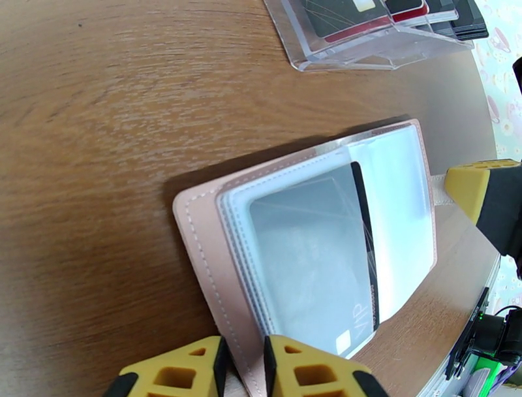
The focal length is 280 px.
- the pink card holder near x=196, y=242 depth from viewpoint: 3 inches
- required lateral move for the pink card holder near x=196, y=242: left
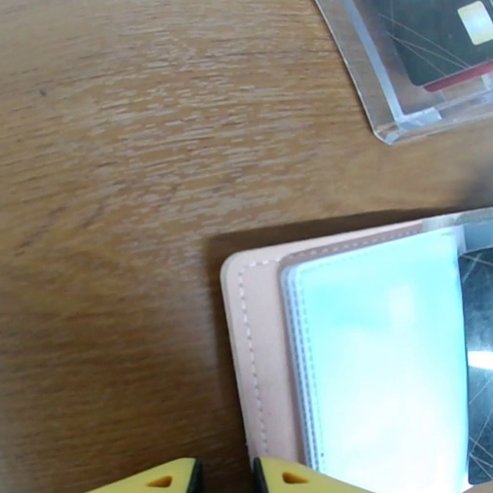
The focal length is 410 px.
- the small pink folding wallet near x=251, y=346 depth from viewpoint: 3 inches
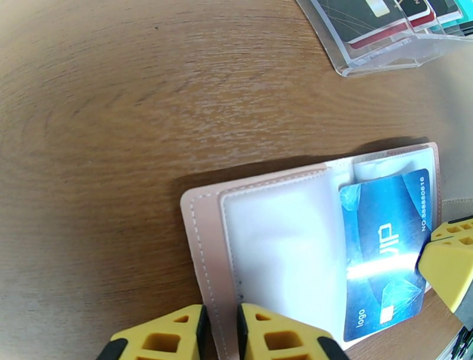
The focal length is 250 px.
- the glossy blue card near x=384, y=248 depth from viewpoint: 4 inches
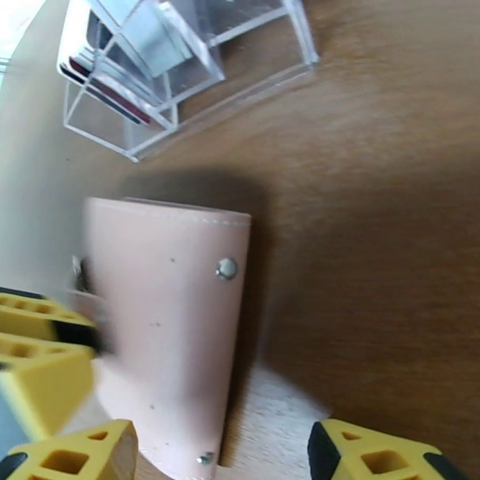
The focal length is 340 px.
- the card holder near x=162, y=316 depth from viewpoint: 4 inches
